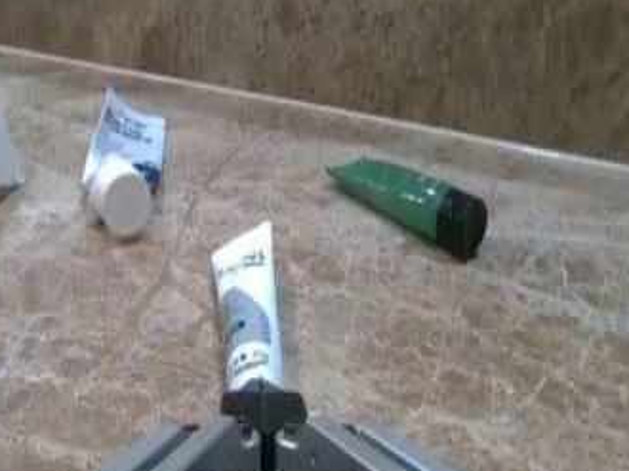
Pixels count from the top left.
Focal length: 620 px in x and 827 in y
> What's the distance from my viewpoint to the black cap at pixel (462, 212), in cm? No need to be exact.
33
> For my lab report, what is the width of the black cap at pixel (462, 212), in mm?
26
